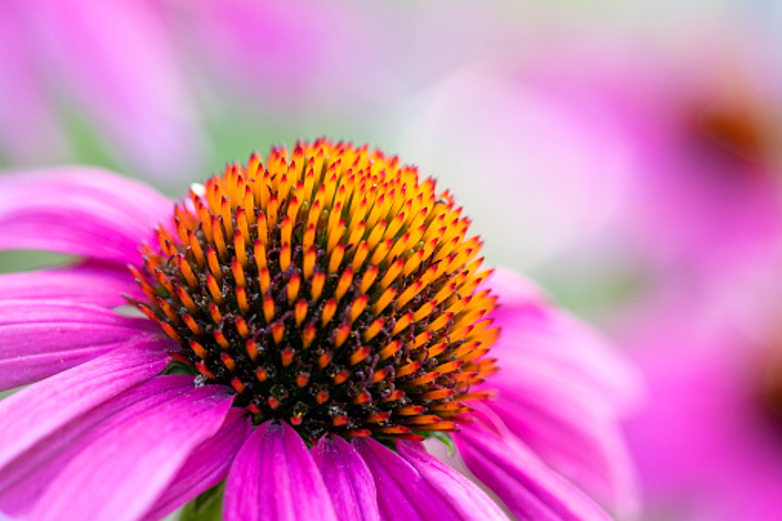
**How much jaw opening does the spiky disc floret @ (x=326, y=294) require in mm?**
31 millimetres.

**Depth check: which is nearer the camera, the spiky disc floret @ (x=326, y=294) or the purple petal @ (x=556, y=348)?**
The spiky disc floret.

**Can you estimate how far the purple petal @ (x=556, y=348) is from the blurred petal @ (x=563, y=392) in mm?**
7 millimetres.

**Hey, how wide's the blurred petal @ (x=563, y=392) in mm?**
13 millimetres.

